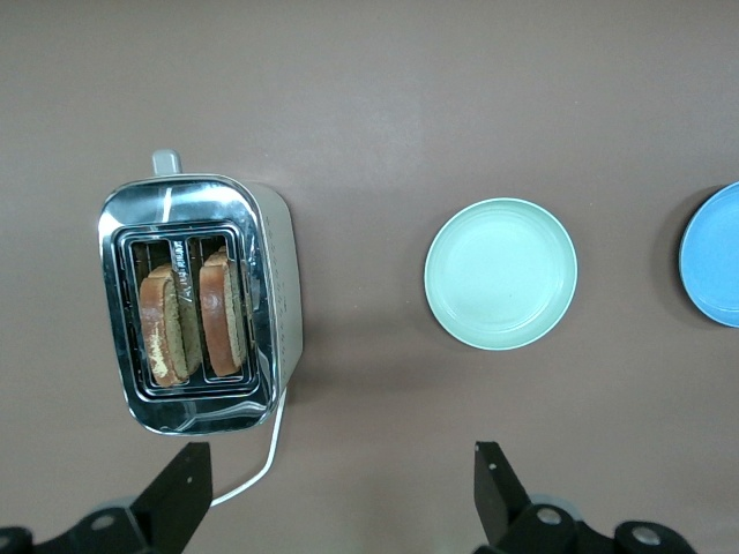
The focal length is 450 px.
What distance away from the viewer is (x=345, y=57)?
21.77 inches

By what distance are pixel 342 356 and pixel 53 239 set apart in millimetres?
410

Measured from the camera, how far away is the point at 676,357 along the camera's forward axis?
0.618 m

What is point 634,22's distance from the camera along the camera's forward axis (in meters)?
0.552

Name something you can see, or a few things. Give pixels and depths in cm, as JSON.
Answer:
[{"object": "pale green plate", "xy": [499, 272], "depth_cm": 59.3}]

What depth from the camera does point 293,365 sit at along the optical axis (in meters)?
0.521

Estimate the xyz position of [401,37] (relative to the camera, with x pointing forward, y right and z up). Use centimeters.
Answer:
(55.0, 3.5, 30.3)

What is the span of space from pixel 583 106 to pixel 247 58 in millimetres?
428

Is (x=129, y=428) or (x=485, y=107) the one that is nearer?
(x=485, y=107)

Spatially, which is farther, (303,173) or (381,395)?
(381,395)

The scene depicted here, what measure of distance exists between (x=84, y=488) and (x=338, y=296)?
0.463 metres

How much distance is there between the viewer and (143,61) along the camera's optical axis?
1.805 feet

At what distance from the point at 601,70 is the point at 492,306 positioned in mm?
328

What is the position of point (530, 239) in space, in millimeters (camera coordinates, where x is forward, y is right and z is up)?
(585, 206, 56)

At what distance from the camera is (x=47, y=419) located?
2.033 feet

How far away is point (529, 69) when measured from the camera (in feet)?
1.832

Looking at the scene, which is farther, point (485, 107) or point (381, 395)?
point (381, 395)

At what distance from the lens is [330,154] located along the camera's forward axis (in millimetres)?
571
